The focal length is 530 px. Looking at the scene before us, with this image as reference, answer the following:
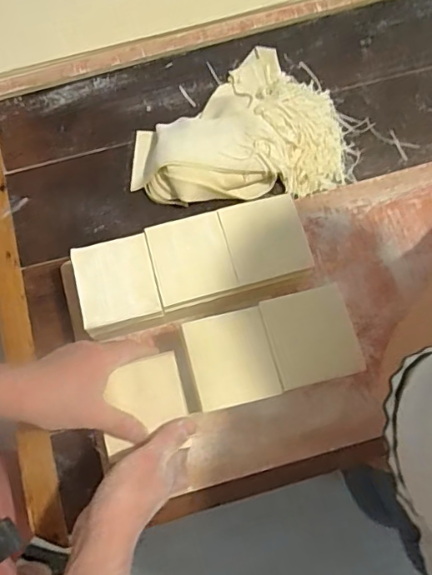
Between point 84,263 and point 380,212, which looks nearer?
point 84,263

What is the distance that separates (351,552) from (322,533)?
7.2 cm

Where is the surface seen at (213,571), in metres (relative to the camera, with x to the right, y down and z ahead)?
(-0.008, 0.694, 1.369)

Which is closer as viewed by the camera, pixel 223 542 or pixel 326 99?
pixel 326 99

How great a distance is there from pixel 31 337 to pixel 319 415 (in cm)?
37.1

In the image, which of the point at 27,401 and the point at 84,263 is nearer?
the point at 27,401

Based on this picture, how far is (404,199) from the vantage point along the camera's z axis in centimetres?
69.4

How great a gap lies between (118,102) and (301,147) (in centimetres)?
26.9

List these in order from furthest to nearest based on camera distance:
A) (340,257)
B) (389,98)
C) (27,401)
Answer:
(389,98) → (340,257) → (27,401)

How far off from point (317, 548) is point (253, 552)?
6.15 inches

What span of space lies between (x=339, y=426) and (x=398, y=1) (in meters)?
0.615

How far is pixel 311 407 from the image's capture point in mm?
630

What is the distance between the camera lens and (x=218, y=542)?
1.386 meters

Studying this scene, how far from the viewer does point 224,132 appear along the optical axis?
677 millimetres

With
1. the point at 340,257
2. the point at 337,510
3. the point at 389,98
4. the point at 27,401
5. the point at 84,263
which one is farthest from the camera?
the point at 337,510

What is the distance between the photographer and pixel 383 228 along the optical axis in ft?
2.247

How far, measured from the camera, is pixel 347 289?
26.32 inches

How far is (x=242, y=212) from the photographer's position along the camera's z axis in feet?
1.931

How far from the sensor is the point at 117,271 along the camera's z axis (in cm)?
57.8

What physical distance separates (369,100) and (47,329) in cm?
54.7

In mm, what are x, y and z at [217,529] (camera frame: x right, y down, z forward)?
(0, 609, 1399)

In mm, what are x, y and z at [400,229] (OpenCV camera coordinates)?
(235, -75, 686)

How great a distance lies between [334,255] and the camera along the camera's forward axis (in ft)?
2.215
